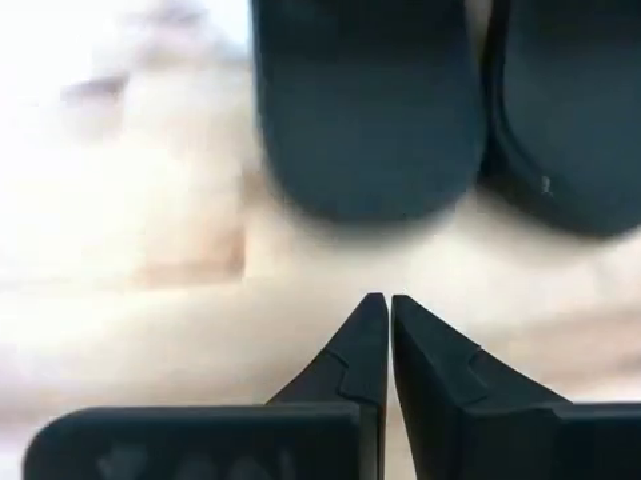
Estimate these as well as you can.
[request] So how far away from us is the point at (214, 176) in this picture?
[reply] I'd say 0.170 meters.
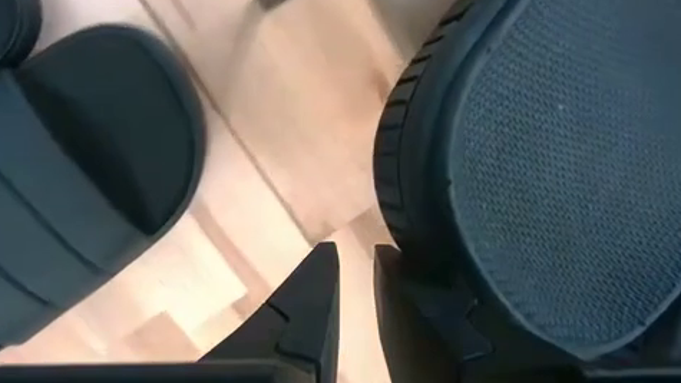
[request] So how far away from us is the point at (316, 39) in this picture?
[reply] I'd say 0.246 meters.
